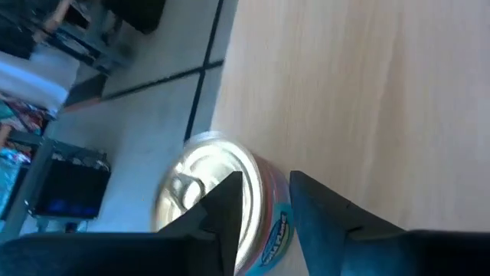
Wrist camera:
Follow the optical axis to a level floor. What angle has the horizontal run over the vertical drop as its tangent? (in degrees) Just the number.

43

